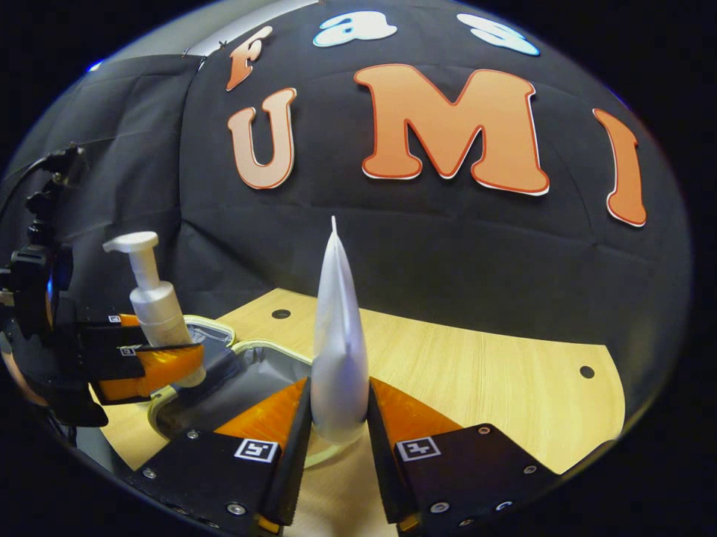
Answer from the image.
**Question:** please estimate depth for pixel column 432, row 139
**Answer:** 36.4 centimetres

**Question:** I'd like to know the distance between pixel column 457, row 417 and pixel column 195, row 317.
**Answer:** 59.1 centimetres

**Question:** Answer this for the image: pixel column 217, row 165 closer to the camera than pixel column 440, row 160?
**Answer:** Nope

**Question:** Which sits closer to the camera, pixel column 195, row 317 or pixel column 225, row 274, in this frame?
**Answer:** Pixel column 195, row 317

